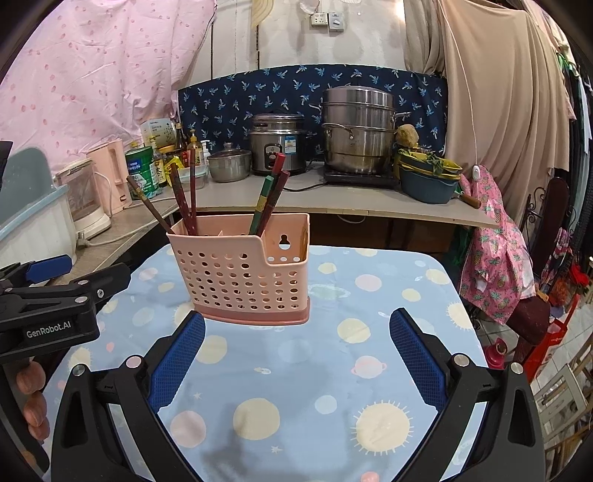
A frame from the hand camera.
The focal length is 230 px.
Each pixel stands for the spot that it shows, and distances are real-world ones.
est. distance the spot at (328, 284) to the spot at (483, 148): 1105 mm
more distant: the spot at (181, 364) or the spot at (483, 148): the spot at (483, 148)
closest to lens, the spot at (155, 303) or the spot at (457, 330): the spot at (457, 330)
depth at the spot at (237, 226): 318 mm
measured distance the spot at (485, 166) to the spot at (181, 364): 1341 mm
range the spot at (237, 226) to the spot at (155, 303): 220 mm
